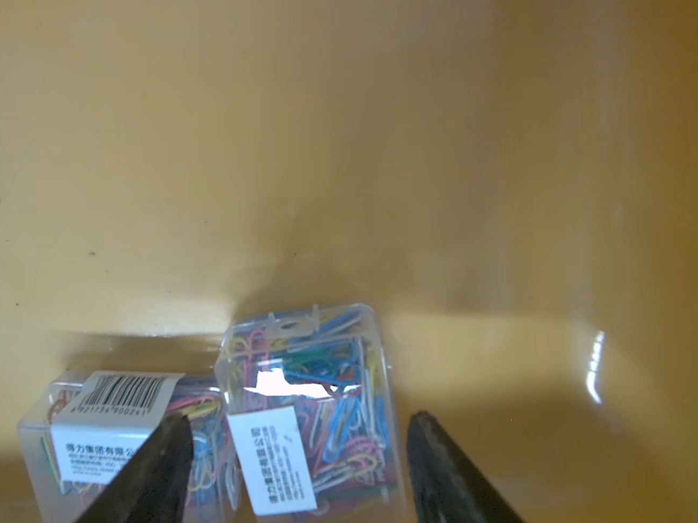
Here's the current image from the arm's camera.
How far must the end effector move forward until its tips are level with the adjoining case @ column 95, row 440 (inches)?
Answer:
around 0.4 inches
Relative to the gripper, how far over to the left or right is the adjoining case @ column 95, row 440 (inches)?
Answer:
left by 2.5 inches
